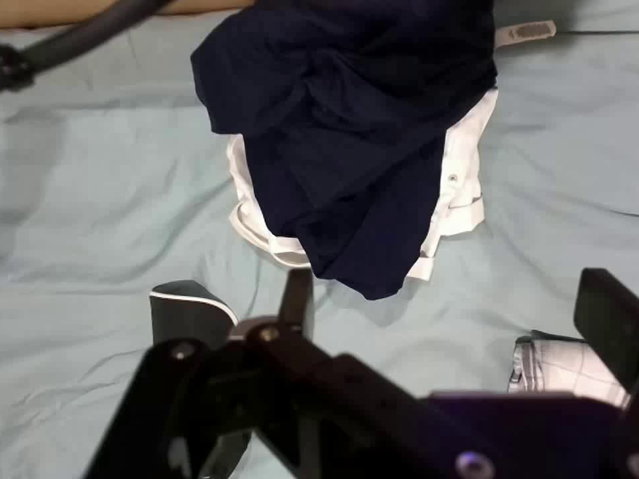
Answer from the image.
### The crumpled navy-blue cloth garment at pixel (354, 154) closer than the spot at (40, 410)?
Yes

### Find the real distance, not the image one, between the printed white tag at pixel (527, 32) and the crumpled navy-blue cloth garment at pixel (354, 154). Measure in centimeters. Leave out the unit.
21.1

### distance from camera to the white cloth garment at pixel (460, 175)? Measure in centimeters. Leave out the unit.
48.5

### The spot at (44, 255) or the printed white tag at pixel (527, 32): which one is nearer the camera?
printed white tag at pixel (527, 32)

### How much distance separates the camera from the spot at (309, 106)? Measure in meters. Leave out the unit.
0.437

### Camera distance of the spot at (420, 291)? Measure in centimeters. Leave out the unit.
55.9

